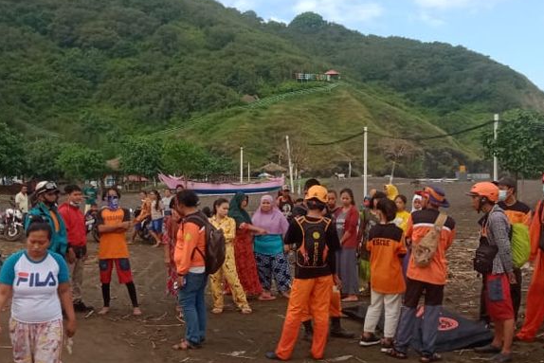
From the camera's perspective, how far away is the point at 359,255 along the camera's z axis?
28.1 feet

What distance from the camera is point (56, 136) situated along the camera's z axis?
6956 centimetres

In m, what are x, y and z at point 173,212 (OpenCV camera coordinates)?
(-1.18, 0.38, 7.24)

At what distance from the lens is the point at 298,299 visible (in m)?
5.75

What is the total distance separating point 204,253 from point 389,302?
1.94 m

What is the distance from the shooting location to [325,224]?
19.3 feet

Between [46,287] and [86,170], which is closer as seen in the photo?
[46,287]

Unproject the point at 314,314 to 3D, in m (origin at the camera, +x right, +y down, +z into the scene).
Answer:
(0.41, 1.28, 5.82)

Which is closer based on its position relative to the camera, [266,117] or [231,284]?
[231,284]

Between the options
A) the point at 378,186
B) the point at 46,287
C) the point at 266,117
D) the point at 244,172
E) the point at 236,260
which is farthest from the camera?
the point at 266,117

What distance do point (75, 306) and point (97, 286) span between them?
2177 mm

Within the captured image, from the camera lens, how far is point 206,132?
6906cm

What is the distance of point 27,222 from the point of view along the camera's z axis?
6314mm

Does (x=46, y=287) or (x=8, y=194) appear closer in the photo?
(x=46, y=287)

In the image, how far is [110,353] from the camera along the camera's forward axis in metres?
5.89

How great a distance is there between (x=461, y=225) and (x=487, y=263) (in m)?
13.1

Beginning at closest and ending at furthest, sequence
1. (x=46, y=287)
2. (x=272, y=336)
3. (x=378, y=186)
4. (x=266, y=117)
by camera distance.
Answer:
(x=46, y=287) < (x=272, y=336) < (x=378, y=186) < (x=266, y=117)

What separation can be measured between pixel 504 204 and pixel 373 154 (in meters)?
57.6

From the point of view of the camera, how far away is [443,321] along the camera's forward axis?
21.4ft

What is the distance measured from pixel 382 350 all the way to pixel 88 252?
30.0ft

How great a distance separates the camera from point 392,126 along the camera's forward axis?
75.1 metres

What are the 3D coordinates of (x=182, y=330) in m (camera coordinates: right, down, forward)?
(-1.04, 1.73, 6.96)

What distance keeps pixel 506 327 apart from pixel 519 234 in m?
0.93
